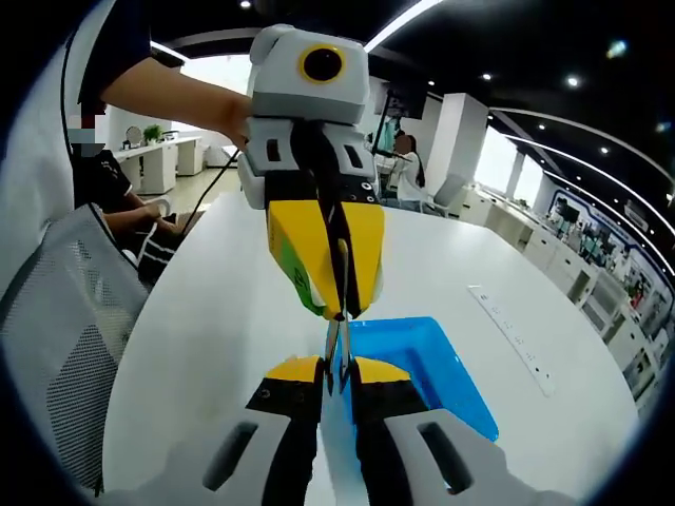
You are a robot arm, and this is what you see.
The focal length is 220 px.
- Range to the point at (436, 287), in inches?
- approximately 15.7 in
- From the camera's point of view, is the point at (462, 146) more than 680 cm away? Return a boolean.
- false
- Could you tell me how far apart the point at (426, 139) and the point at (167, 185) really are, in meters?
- approximately 4.761 m
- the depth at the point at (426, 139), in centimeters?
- approximately 390.8 cm
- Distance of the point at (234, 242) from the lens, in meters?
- approximately 0.391 m
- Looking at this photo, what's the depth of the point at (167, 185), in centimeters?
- approximately 237.9 cm
